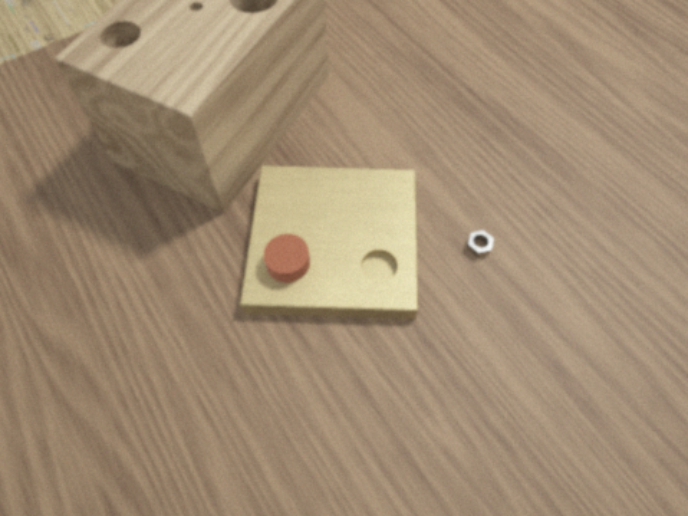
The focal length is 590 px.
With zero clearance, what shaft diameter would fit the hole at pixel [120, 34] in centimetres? 1.6
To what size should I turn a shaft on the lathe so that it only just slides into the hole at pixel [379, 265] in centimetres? 1.5
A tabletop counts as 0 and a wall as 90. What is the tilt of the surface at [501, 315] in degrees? 0
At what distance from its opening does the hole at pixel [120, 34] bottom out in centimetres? 1.0
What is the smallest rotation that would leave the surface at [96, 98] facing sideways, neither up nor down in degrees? 0
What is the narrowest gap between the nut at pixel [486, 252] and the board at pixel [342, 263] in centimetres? 2.2
